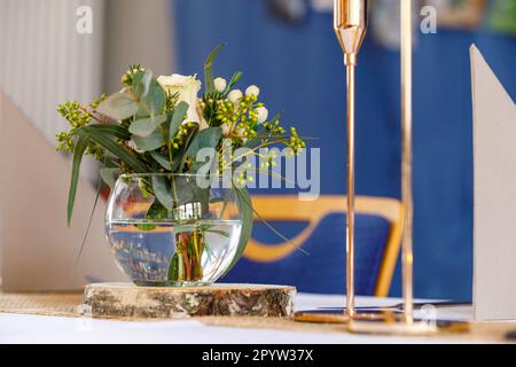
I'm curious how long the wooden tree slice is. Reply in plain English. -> Measured end to end, the wooden tree slice is approximately 0.20 m.
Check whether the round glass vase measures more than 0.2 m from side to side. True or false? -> False.
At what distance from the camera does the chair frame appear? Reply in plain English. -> From where the picture was taken, the chair frame is about 2.45 m away.
